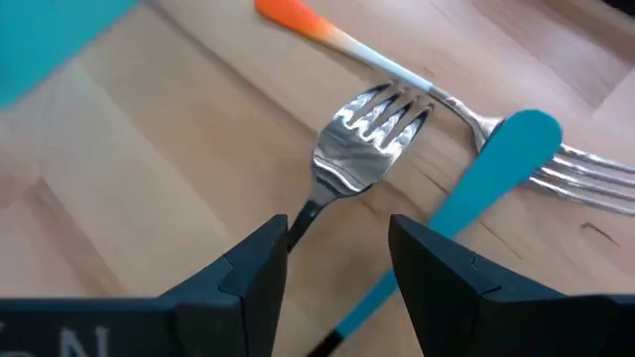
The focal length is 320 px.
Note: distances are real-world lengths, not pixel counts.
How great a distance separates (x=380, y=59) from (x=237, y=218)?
94 millimetres

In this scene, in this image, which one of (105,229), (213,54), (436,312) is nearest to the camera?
(436,312)

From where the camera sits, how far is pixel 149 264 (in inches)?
5.11

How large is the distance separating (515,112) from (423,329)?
99 mm

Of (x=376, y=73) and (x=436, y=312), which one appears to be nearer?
(x=436, y=312)

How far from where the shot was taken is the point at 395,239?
0.338ft

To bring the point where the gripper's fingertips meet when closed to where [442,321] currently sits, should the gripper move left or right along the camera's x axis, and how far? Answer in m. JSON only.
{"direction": "right", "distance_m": 0.019}

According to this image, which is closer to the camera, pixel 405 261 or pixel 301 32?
pixel 405 261

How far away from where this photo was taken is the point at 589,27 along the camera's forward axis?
14.2cm

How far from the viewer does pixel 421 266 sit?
0.278ft

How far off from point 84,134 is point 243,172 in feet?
0.266

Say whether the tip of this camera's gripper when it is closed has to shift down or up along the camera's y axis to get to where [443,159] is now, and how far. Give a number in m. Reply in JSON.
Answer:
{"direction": "up", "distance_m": 0.025}

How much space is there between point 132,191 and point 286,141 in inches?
2.77

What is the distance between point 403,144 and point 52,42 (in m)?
0.178

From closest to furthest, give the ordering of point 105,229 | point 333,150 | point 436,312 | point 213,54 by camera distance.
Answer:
point 436,312 < point 333,150 < point 105,229 < point 213,54

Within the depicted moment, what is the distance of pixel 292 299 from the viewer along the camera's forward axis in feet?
0.395

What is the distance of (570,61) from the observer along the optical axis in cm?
13.8

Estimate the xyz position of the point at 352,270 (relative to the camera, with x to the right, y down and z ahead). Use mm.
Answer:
(14, 36, 122)

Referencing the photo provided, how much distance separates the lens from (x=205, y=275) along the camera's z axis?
6.5 cm

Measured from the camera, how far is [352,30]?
0.505ft

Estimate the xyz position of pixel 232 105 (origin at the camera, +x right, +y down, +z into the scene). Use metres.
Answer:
(-0.038, -0.032, 0.148)

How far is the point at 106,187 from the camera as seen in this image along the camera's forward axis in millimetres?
142

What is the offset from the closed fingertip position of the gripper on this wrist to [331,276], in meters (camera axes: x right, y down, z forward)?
(-0.004, 0.019, 0.013)

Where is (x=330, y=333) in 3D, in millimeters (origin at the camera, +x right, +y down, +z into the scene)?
(5, 56, 114)

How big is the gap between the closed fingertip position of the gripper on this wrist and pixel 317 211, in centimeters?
1.3

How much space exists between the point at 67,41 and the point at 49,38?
11mm

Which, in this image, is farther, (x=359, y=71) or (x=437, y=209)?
(x=359, y=71)
